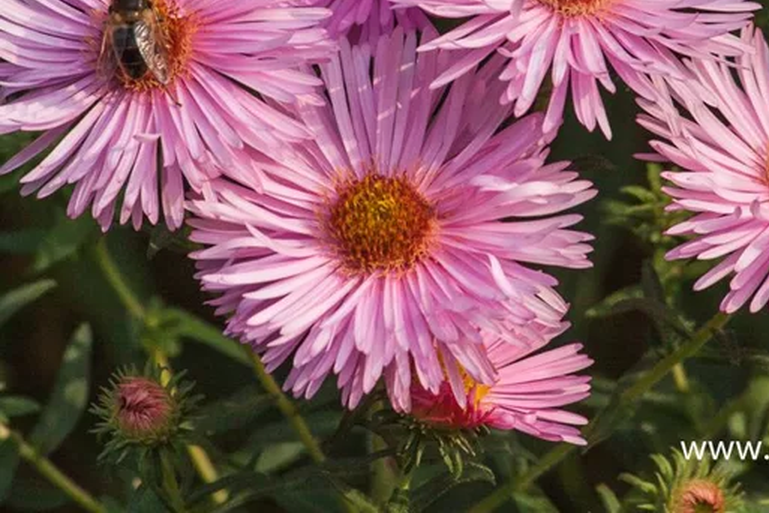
The pink aster flower at (393, 230) width? Answer in a sentence.
Side to side, the width of the pink aster flower at (393, 230) is about 38 mm.
